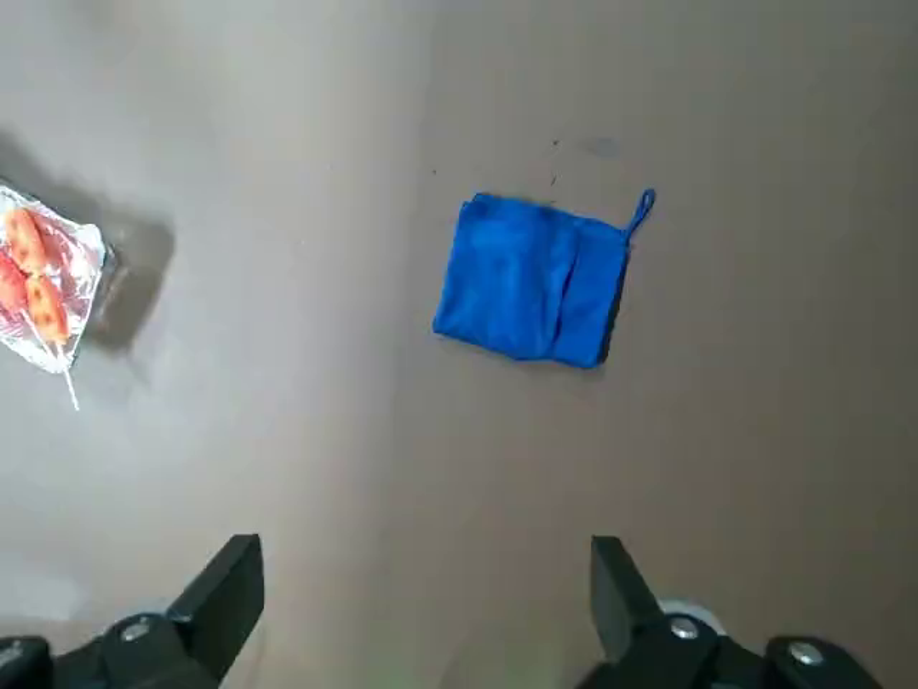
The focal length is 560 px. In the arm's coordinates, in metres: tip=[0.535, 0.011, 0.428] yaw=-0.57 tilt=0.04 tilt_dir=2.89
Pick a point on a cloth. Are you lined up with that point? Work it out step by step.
Cloth: at (534, 272)
Spot straight below the gripper: (471, 347)
Gap right in the image ≈ 0.062 m
Gap up in the image ≈ 0.075 m
Image right, in the arm's axes = (cos(yaw), sin(yaw)) = (cos(-0.57), sin(-0.57)) = (0.842, -0.540)
Image up, in the arm's axes = (-sin(yaw), cos(yaw)) = (0.540, 0.842)
Move = gap right * image right + gap up * image up = 0.062 * (0.842, -0.540) + 0.075 * (0.540, 0.842) = (0.093, 0.030) m
Target = tip + move = (0.535, 0.011) + (0.093, 0.030) = (0.628, 0.041) m
Length of the move = sqrt(0.093^2 + 0.030^2) = 0.098 m
Lined up (within 0.02 m)? 0.098 >= 0.02, so no
